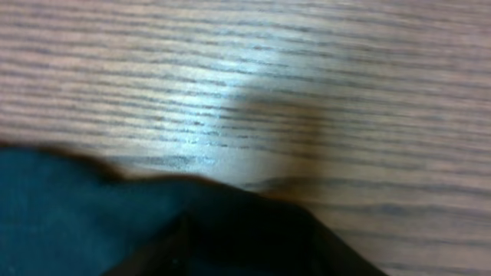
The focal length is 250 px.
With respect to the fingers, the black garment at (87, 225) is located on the left.
